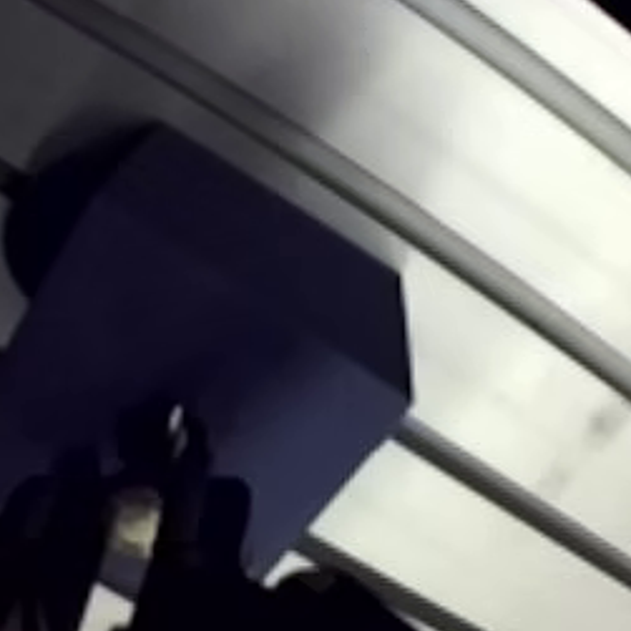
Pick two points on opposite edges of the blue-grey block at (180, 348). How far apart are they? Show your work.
True span ~ 7.6 cm
Edge pixels: (30, 309), (405, 408)
Span in the image = sqrt((405 - 30)**2 + (408 - 309)**2) = 388 px
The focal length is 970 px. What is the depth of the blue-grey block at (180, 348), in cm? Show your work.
Distance from the camera = focal length * true span / span in the image = 970 * 7.6 / 388 = 19.0 cm
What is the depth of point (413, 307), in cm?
25.6
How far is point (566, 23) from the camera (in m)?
0.22
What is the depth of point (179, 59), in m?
0.23
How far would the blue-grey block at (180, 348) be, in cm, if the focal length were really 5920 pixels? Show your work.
Distance from the camera = focal length * true span / span in the image = 5920 * 7.6 / 388 = 116.0 cm
